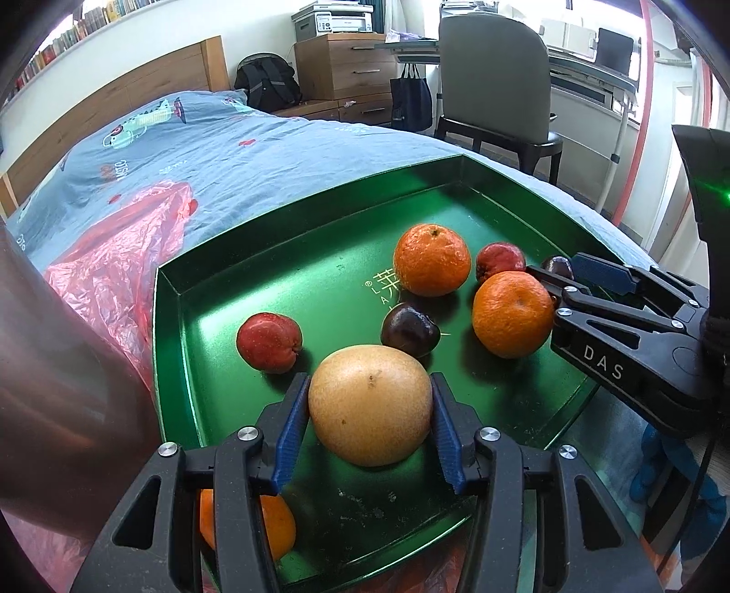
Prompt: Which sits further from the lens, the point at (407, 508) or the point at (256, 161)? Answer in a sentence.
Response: Looking at the point at (256, 161) and the point at (407, 508), the one further back is the point at (256, 161).

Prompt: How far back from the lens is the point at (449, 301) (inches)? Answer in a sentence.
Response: The camera is separated from the point at (449, 301) by 6.6 in.

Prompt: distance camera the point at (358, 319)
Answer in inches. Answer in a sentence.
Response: From the viewpoint of this photo, the point at (358, 319) is 6.5 in away.

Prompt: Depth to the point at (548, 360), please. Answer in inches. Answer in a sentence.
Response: Seen from the camera, the point at (548, 360) lies at a depth of 5.3 in.

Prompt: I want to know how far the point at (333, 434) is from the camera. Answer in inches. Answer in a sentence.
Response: From the lens, the point at (333, 434) is about 3.7 in away.

